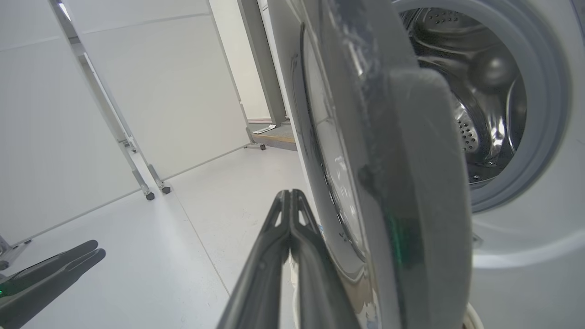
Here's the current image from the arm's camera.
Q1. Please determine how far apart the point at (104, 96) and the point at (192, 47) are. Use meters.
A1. 0.778 m

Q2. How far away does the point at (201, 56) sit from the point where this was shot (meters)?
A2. 1.939 m

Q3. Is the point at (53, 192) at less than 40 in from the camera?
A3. No

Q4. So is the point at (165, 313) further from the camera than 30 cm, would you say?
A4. Yes

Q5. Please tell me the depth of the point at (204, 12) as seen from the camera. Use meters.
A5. 1.877 m

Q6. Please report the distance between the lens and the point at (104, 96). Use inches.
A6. 66.1 in

